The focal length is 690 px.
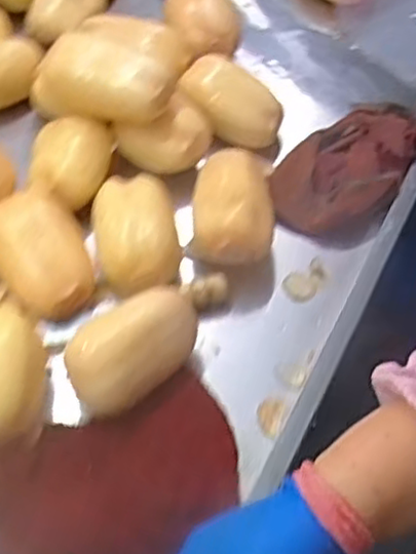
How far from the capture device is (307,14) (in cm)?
91.3

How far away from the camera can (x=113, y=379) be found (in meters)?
0.593

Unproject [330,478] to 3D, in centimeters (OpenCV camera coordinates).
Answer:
(7.2, 11.6, 42.8)

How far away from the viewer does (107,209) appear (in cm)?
66.6

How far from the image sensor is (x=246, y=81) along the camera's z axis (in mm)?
751

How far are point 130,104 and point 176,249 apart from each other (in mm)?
158

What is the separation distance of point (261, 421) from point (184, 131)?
0.971 ft

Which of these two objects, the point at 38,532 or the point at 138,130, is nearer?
the point at 38,532

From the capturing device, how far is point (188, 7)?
827mm

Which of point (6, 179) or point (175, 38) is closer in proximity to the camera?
point (6, 179)

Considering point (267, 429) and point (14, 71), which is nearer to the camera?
point (267, 429)

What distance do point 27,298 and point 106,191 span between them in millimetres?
128

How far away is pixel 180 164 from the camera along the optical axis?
72.5 centimetres

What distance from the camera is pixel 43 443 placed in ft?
1.792

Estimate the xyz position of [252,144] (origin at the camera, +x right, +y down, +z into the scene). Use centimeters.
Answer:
(5.0, -15.2, 77.0)

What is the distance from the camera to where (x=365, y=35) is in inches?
34.83

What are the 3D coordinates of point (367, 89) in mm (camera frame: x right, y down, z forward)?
(209, -246, 873)

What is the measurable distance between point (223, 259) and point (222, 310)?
5.0 cm

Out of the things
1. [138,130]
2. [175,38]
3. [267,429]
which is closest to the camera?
[267,429]

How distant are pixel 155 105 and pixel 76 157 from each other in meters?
0.097

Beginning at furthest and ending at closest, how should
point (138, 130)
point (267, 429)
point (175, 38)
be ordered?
point (175, 38), point (138, 130), point (267, 429)

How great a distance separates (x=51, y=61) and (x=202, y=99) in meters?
0.170

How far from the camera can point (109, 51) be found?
2.271ft
